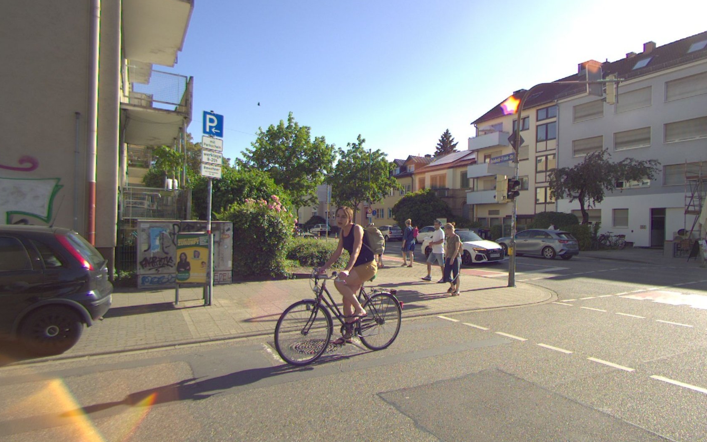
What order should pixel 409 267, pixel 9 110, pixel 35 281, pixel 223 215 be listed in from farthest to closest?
pixel 409 267 > pixel 223 215 > pixel 9 110 > pixel 35 281

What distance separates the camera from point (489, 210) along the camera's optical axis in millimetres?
42297

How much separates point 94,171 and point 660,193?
32998 mm

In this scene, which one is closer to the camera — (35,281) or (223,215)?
(35,281)

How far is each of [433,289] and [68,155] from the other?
8158mm

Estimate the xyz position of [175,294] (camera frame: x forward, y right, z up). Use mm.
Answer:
(8173, -3469, -1378)

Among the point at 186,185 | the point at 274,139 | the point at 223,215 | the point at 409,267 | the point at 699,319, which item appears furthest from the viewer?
the point at 274,139

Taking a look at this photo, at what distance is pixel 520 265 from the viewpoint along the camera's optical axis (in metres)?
15.8

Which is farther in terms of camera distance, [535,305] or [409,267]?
[409,267]

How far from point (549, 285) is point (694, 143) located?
23.9 metres

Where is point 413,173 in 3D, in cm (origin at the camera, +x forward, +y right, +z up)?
(5396, 790, 604)

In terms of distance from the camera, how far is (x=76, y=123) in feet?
28.5

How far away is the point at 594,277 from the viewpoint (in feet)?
40.1

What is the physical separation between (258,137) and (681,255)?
2842 cm

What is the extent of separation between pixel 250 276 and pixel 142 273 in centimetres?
239

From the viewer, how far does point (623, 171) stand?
981 inches

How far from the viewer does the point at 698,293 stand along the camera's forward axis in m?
9.30

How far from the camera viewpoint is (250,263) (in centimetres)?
1025

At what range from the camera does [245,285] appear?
870 cm

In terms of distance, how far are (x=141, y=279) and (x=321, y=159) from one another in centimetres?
2474

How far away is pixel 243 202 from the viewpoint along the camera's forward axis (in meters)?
10.6

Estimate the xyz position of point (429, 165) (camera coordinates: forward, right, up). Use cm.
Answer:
(5121, 953, 664)

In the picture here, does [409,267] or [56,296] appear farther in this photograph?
[409,267]
